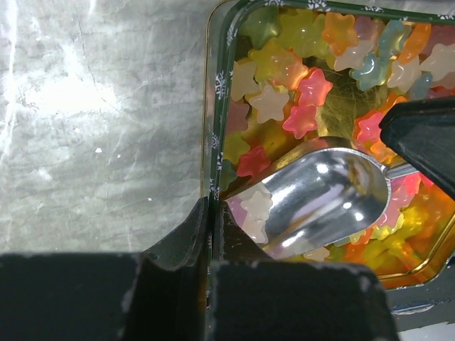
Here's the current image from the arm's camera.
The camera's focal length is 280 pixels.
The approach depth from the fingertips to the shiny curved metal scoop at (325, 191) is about 2 centimeters.
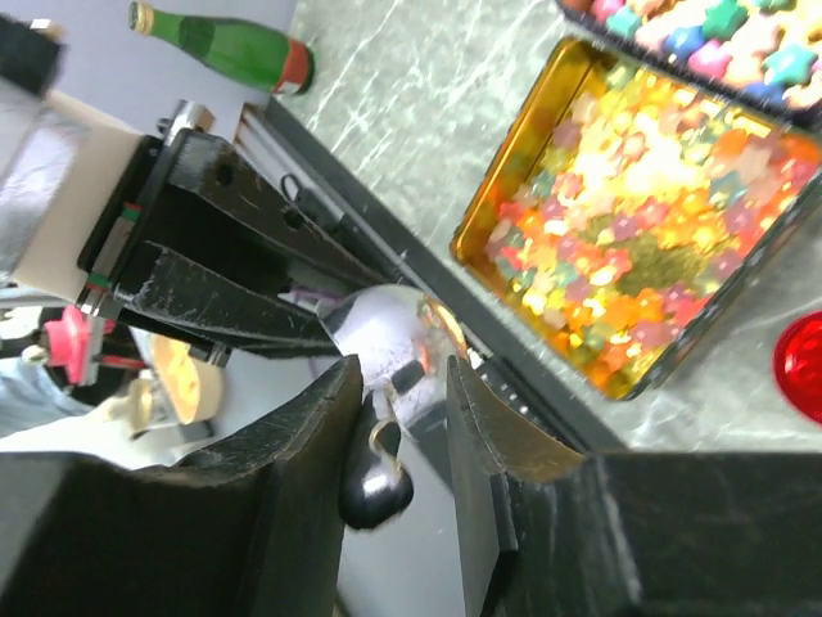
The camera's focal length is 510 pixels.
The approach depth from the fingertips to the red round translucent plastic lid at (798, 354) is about 8 centimeters.
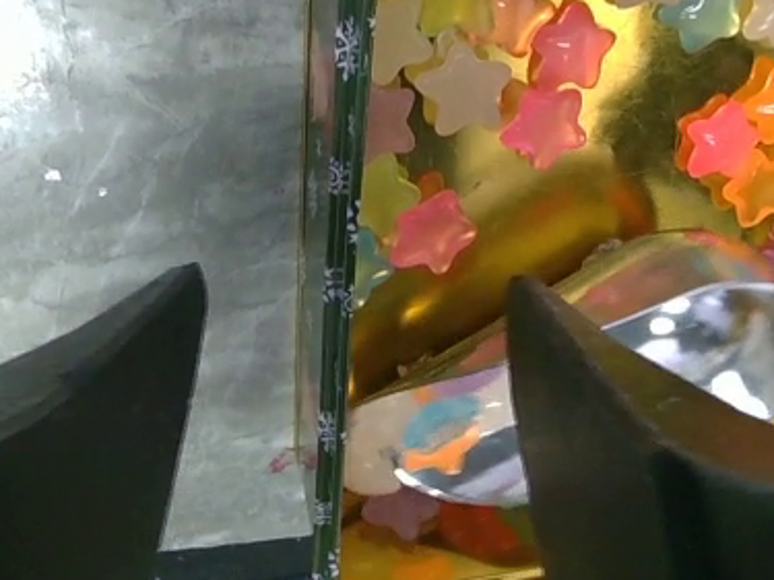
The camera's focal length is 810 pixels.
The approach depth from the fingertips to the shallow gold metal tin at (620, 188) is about 5 centimeters.
